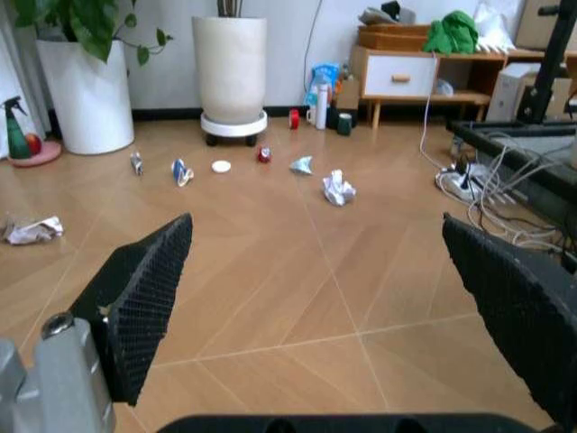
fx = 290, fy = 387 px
Checking the white wad located at (339,188) against pixel (299,394), the one with less depth is pixel (299,394).
From the camera's viewpoint, the closer of pixel (518,86) and pixel (523,220) is pixel (523,220).
The depth of pixel (169,117) is 1.94 m.
Pixel (523,220) lies at a distance from the white wad located at (339,188) of about 0.70 m.
The direct distance between pixel (518,86) and pixel (299,394) works out to 1.91 m.
For pixel (350,37) versus pixel (346,253), the deeper object is pixel (350,37).
Pixel (572,125) is at a depth of 1.63 m.
